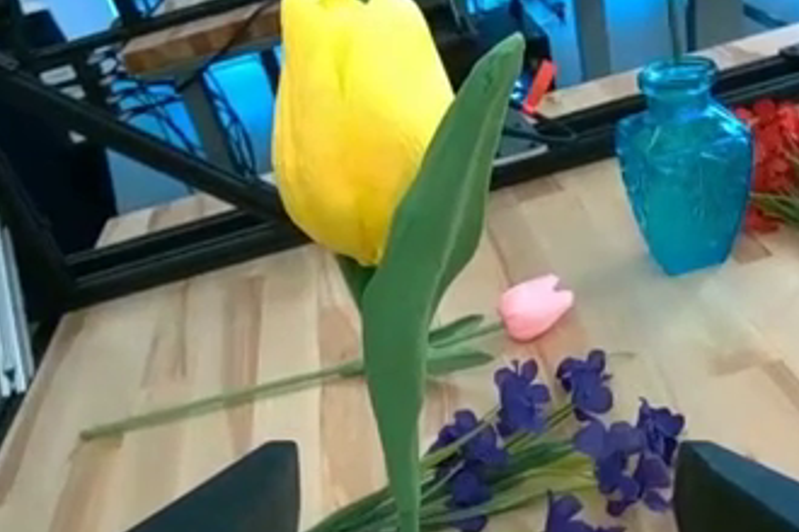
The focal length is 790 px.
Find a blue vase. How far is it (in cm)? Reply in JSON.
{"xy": [681, 146], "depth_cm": 46.2}
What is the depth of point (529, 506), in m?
0.388
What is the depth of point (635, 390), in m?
0.439
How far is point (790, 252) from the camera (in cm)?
50.4
